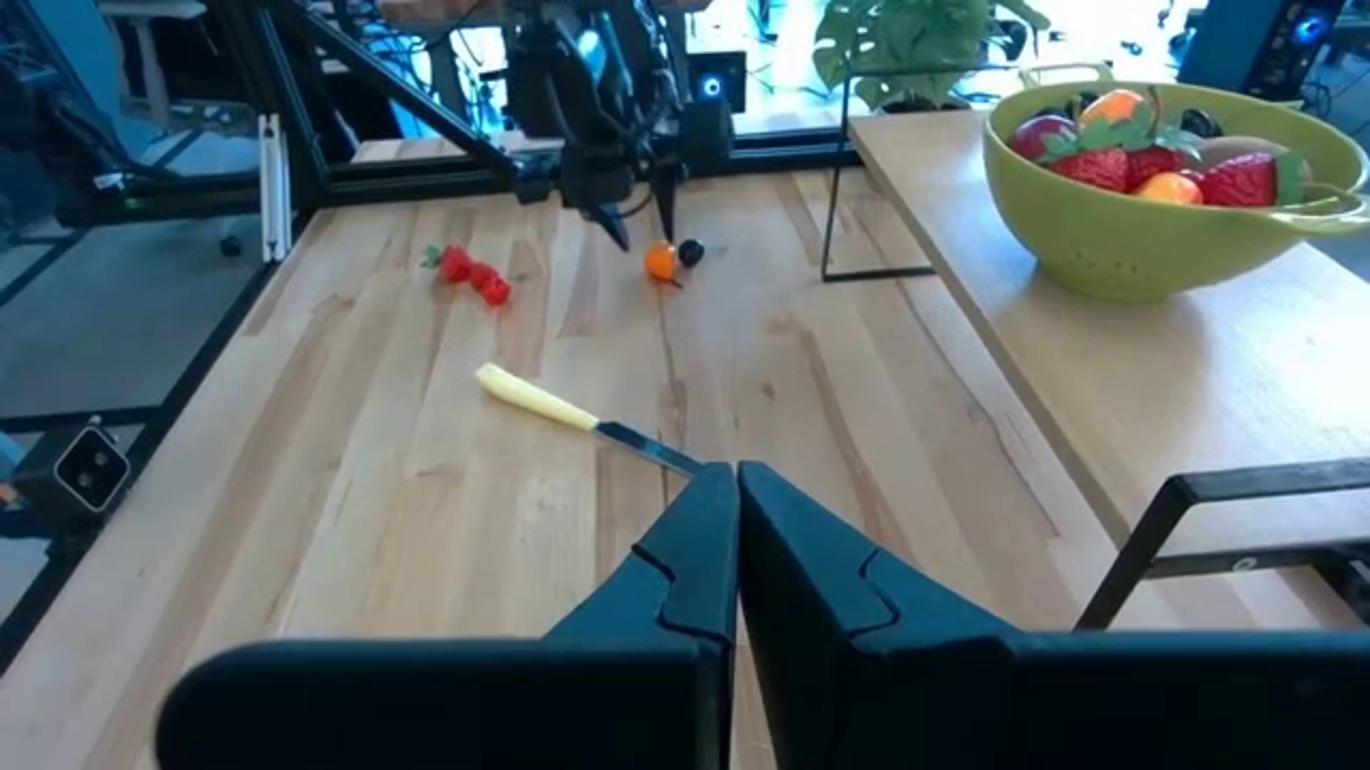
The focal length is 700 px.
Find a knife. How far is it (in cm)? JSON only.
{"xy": [516, 392], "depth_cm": 51.1}
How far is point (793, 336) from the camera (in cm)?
56.4
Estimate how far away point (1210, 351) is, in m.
0.310
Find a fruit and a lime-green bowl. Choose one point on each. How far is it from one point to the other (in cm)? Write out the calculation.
Fruit: at (1167, 189), depth ≈ 28.0 cm
Lime-green bowl: at (1124, 247), depth ≈ 29.1 cm
Difference across the image ≈ 2.4 cm
Depth difference = 29.1 - 28.0 = 1.1 cm
Straight-line distance = √(difference across the image² + depth difference²) = √(2.4² + 1.1²) = 2.6 cm
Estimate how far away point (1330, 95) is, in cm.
200.3
